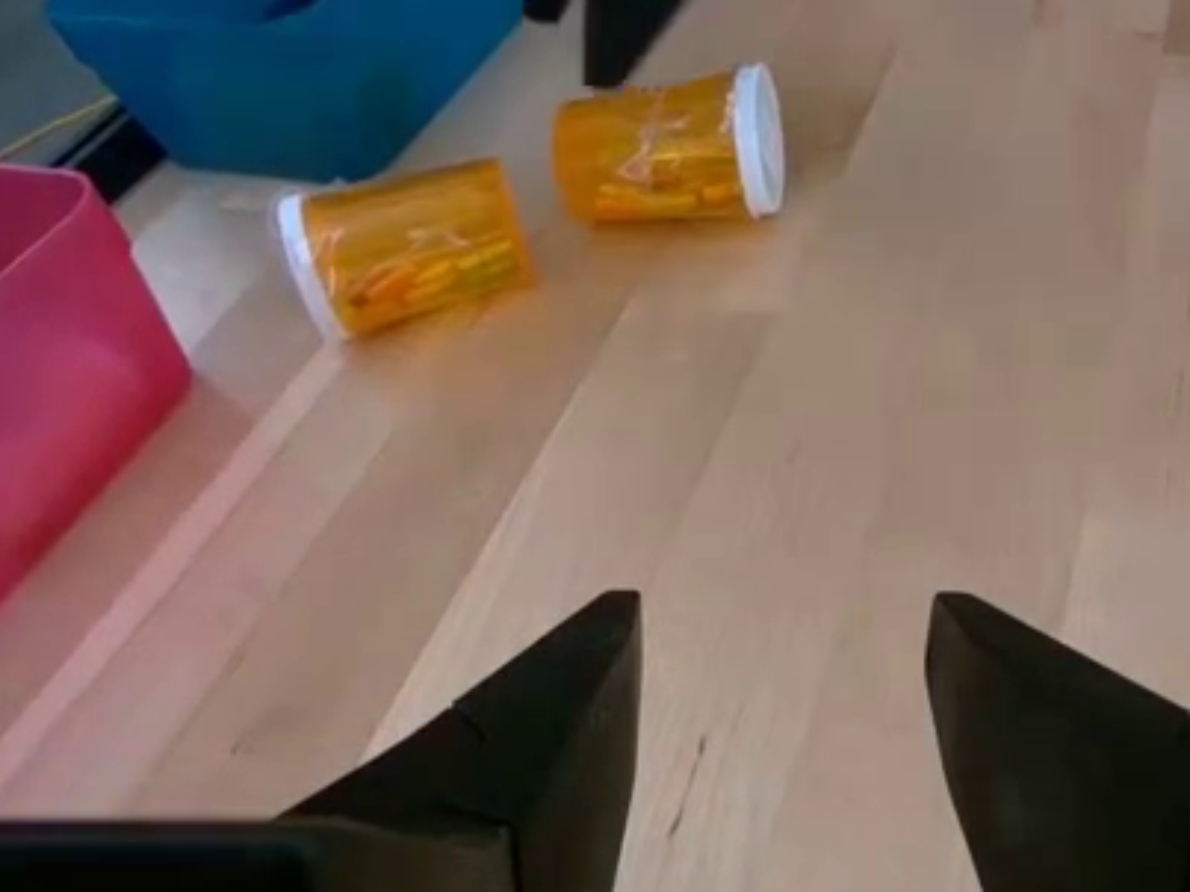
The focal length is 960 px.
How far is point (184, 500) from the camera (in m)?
0.280
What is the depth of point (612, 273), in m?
0.317
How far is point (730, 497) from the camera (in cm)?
25.1
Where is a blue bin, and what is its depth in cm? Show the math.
Position in the image: (284, 72)
Edges: (84, 62), (479, 62)
Size in pixels = 479 - 84 = 395 px
Real size ≈ 15.0 cm
Distance from the camera = focal length × real size / size in pixels = 960 × 15.0 / 395 = 36.5 cm
